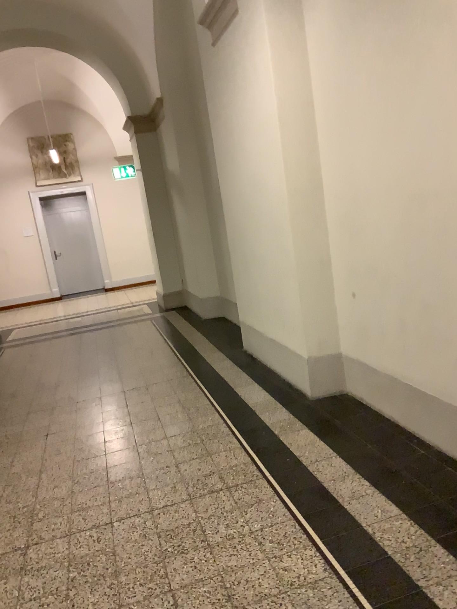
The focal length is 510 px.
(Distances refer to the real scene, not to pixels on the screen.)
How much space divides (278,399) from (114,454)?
1.21m

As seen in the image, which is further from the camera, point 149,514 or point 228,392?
point 228,392

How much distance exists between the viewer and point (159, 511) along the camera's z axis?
8.19 ft

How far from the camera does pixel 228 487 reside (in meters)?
2.61

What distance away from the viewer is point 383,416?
124 inches

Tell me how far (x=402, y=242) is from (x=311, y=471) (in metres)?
1.29

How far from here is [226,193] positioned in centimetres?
482

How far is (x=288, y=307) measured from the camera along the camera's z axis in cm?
371

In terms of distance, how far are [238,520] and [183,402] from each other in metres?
1.66

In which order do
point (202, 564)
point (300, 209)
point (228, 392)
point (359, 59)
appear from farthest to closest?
point (228, 392) → point (300, 209) → point (359, 59) → point (202, 564)

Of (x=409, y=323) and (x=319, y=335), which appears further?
(x=319, y=335)

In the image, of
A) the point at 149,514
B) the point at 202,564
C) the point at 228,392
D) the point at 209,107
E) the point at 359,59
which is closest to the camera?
the point at 202,564

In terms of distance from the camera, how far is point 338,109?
10.0 feet

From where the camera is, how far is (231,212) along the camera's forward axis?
4.79 meters

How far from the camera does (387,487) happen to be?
239cm

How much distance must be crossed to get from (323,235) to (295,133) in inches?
28.3

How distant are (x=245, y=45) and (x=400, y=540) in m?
3.20

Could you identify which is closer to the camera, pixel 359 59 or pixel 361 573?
pixel 361 573

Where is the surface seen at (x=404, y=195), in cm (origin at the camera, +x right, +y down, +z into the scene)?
(91, -53, 259)

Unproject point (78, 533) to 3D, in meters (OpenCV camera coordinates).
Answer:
(-0.71, 1.12, 2.42)

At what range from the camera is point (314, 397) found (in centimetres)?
360

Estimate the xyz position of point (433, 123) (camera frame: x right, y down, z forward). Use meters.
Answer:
(0.92, -0.78, 2.27)

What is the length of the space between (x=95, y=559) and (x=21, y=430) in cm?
191
